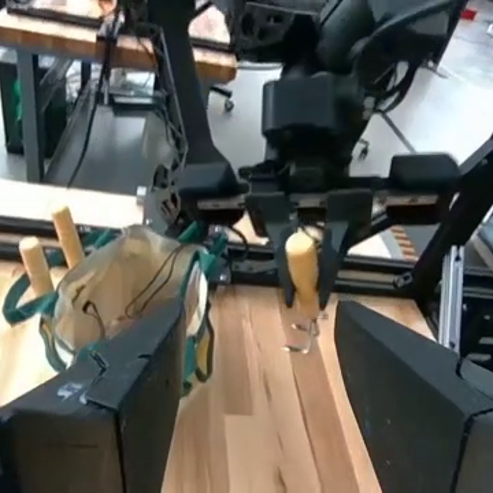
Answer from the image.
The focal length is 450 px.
Forward distance along the approach axis, fingertips to the wooden-handled hand rake at 301,275?
Answer:
6.1 in.
Sideways distance, fingertips to the wooden-handled hand rake at 301,275?
Answer:
Right by 1.5 in.
